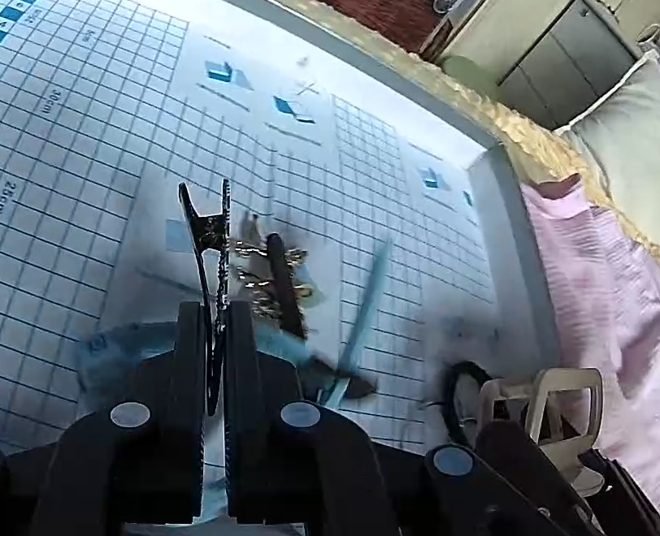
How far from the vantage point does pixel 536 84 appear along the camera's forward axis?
1118mm

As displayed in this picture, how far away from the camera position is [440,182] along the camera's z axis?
31.2 centimetres

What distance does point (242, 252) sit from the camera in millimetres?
193

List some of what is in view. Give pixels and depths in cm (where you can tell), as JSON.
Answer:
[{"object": "gold-trimmed barrette", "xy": [279, 282], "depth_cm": 18.3}, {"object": "thin black clip", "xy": [209, 241]}]

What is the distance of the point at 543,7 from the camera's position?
3.372 ft

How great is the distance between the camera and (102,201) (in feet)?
0.54

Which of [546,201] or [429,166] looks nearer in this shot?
[429,166]

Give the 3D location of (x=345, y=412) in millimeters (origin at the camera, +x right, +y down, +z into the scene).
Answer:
(8, 57, 192)

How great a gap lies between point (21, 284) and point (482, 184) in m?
0.29

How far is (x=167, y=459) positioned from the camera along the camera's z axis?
0.229 feet

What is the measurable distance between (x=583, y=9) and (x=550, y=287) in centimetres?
103.1

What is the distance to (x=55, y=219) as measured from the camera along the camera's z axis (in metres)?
0.15

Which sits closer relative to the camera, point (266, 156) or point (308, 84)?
point (266, 156)

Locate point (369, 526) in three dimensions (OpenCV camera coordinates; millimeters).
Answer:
(7, 35, 62)

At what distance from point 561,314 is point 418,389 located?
0.13 metres

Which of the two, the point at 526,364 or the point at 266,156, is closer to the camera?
the point at 266,156

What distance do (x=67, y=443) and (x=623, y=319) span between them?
440mm

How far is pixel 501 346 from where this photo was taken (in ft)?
0.91
